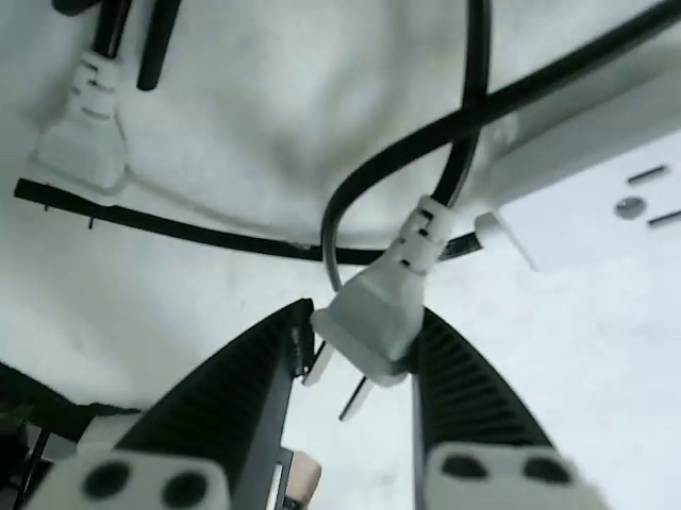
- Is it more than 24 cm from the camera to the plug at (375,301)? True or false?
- false
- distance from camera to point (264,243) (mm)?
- 144 mm
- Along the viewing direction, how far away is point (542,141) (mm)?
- 113 mm
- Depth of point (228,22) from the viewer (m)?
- 0.108 m
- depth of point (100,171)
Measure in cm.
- 13.7 cm
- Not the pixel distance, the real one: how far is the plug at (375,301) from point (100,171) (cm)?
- 8.7 cm
